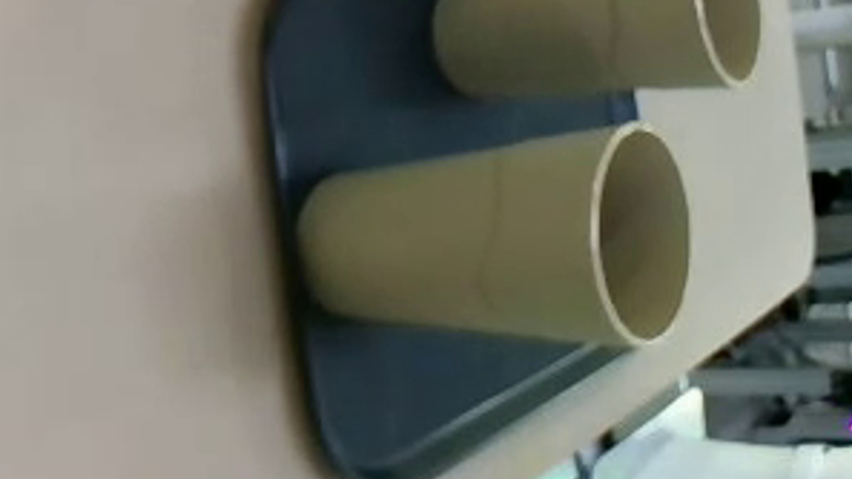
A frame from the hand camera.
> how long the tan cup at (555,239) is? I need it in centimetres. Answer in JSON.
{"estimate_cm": 16.6}
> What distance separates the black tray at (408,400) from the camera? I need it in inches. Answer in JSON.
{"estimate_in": 19.9}
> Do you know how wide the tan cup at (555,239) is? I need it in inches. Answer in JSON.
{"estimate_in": 2.8}
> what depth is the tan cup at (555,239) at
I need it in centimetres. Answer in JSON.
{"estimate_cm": 36.5}
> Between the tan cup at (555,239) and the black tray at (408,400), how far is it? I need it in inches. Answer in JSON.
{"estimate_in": 7.4}
